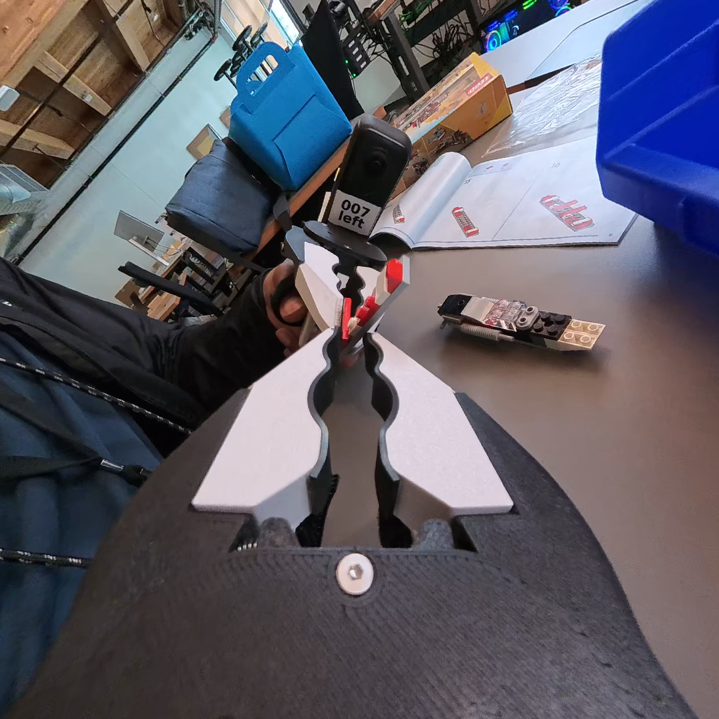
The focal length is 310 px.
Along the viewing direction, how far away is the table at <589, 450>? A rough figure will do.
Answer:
About 149mm.
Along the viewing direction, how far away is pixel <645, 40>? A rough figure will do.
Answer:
About 147mm.
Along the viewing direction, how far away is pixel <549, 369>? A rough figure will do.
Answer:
About 183mm.
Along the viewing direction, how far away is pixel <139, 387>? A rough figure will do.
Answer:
About 326mm.
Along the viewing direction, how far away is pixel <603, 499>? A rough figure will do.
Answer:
About 136mm.
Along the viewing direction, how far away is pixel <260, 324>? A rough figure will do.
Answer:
About 328mm.
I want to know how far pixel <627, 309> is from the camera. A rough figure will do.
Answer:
About 175mm.
